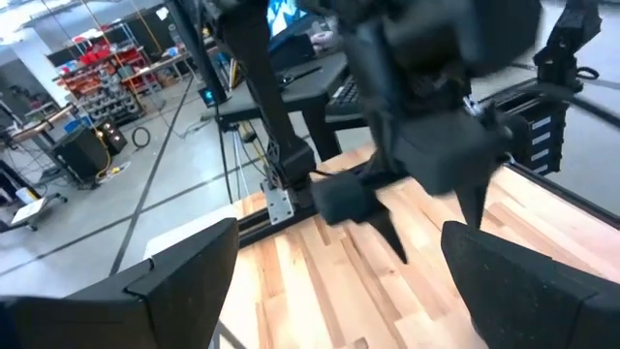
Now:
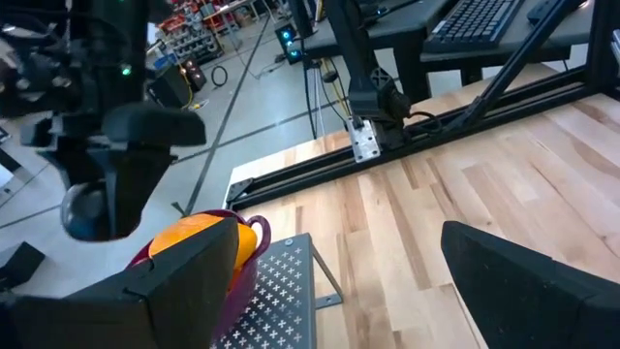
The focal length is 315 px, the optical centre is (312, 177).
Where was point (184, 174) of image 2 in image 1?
[103, 246]
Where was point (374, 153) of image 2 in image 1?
[288, 214]
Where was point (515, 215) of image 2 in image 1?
[413, 261]
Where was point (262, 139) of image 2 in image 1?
[190, 199]
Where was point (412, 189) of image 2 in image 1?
[324, 245]
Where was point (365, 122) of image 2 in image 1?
[279, 184]
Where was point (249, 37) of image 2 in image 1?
[173, 97]
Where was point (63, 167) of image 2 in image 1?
moved
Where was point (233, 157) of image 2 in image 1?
[159, 222]
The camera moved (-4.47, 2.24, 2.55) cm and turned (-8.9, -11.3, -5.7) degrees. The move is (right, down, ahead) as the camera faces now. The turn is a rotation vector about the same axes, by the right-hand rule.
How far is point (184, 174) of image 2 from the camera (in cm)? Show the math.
In image 1: (103, 246)
Lens distortion: small
With the camera's turn undone = (103, 246) rotated by (8.9, 11.3, 5.7) degrees = (183, 176)
Disparity in y = 176 - 174 = 2 px, too small to triangulate
Depth by eye ≈ 285.8 cm
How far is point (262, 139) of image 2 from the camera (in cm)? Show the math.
In image 1: (190, 199)
Lens distortion: small
With the camera's turn undone = (190, 199) rotated by (8.9, 11.3, 5.7) degrees = (258, 141)
Disparity in x = 258 - 262 = -4 px, too small to triangulate
Depth by eye ≈ 282.1 cm
